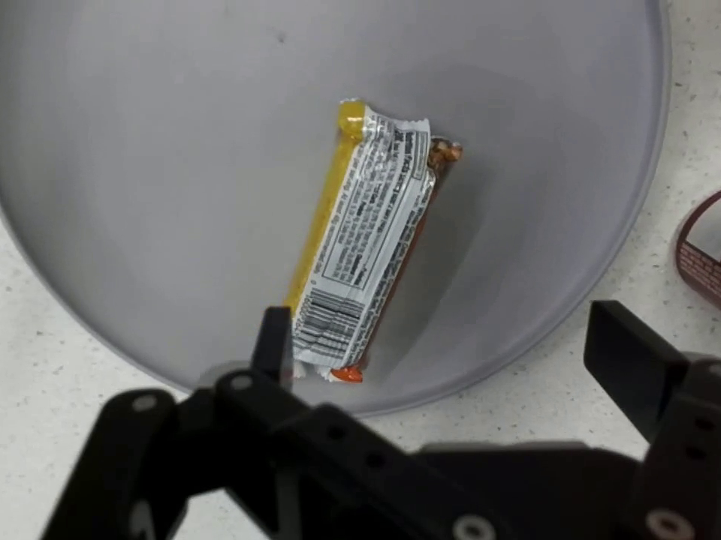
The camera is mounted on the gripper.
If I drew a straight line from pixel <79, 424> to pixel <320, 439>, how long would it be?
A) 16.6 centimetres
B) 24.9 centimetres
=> B
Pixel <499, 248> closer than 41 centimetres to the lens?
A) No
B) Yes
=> B
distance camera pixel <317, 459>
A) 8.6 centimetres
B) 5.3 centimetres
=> A
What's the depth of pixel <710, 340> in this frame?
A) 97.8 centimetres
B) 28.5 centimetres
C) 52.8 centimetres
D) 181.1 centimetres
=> B
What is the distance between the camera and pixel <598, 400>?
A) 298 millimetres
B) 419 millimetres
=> A
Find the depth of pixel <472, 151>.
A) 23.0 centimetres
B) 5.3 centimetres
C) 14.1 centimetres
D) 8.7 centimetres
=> A
